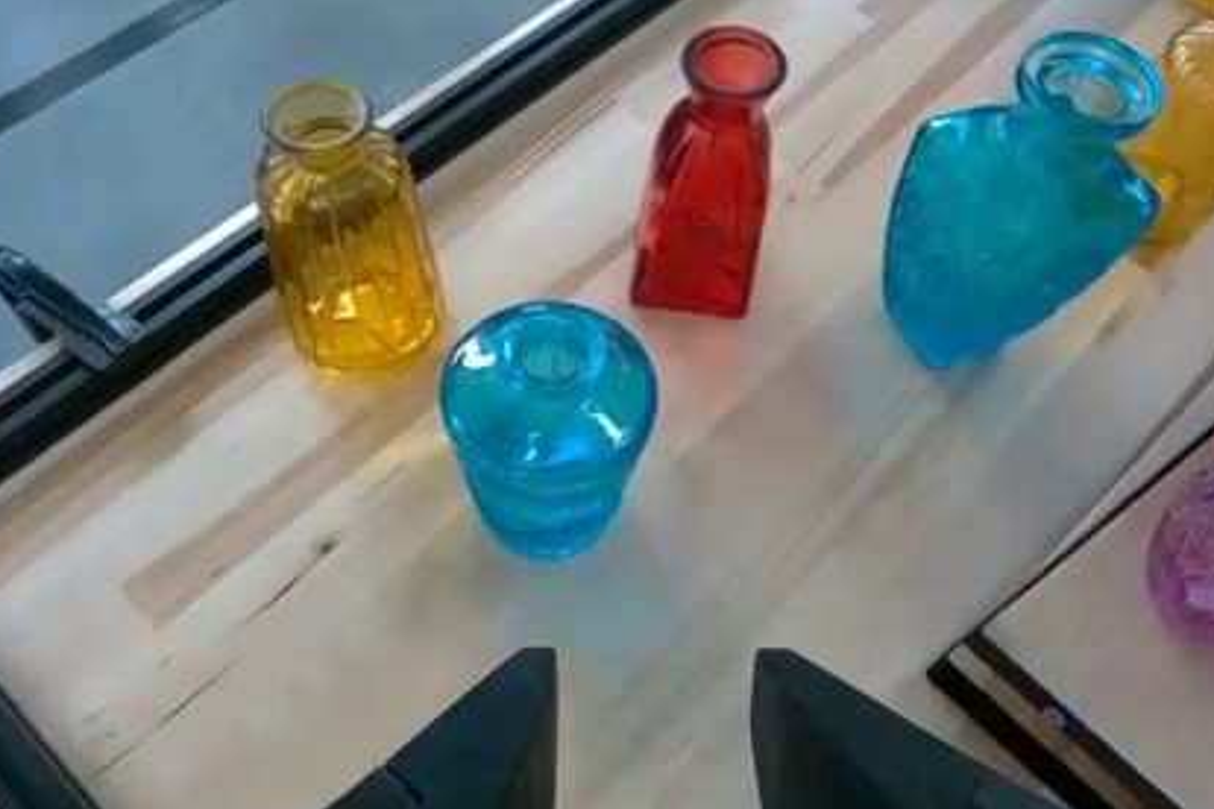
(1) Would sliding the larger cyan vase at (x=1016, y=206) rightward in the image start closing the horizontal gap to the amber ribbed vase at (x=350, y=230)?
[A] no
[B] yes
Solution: A
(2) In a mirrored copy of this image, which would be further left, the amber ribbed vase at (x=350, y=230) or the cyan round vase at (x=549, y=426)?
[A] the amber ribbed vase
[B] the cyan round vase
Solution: B
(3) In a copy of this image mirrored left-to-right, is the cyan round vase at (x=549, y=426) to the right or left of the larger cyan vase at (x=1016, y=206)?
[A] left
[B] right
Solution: B
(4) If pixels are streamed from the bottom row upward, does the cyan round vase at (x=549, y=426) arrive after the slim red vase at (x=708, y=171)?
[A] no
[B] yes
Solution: A
